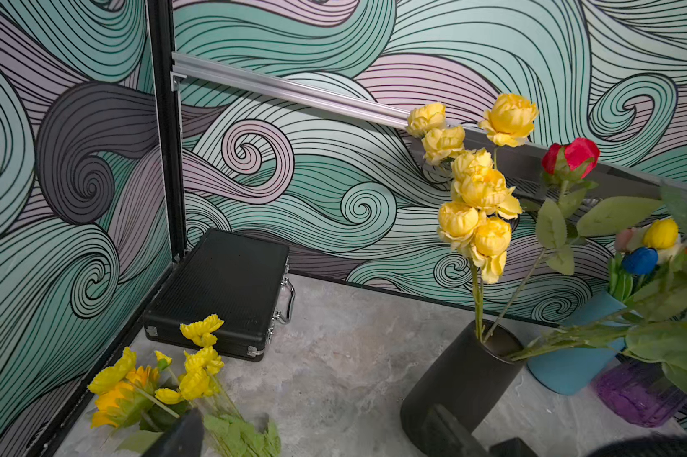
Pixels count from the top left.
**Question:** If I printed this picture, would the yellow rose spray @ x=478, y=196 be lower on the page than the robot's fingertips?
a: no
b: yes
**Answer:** a

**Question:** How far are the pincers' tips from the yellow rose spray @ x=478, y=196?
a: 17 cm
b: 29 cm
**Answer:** b

